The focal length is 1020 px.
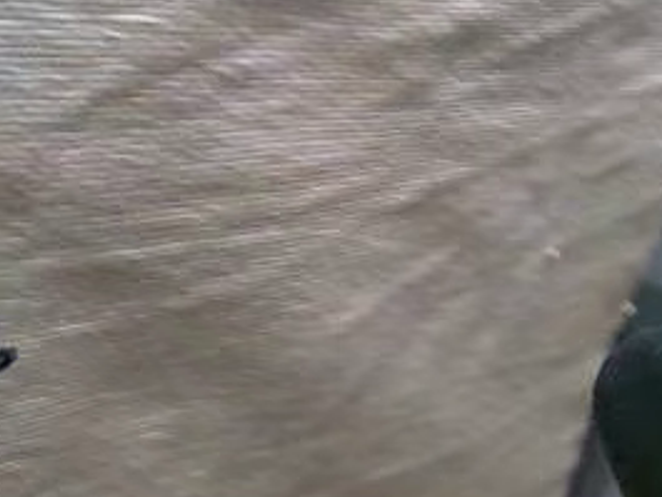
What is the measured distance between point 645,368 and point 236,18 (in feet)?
0.438

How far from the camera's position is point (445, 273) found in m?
0.285

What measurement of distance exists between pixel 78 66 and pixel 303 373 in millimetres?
105

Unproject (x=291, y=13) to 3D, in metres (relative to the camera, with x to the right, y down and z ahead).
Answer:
(-0.009, -0.050, 0.215)

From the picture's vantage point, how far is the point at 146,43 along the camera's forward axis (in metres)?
0.191

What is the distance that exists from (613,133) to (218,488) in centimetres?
17.2

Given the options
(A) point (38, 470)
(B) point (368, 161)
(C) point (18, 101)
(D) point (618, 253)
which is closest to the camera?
(C) point (18, 101)

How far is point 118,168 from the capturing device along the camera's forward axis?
19.6 cm

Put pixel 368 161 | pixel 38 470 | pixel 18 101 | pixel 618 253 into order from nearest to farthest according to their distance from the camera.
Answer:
pixel 18 101 → pixel 38 470 → pixel 368 161 → pixel 618 253

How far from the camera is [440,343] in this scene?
295mm

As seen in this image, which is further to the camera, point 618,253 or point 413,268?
point 618,253

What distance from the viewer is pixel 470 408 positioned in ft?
1.054

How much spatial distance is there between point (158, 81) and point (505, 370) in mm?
177

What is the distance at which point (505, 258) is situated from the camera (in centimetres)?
30.6

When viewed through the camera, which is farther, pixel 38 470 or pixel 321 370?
pixel 321 370

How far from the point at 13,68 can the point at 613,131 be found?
0.695ft

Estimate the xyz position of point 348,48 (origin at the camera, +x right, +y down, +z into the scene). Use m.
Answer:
(0.003, -0.046, 0.230)

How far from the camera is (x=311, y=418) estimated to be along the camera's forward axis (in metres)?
0.263

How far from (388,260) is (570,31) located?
8.9 centimetres

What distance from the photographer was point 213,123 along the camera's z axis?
20.9cm

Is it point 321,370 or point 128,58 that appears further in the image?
point 321,370

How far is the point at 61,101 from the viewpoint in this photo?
182mm

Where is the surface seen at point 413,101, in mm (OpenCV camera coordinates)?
(19, -37, 252)
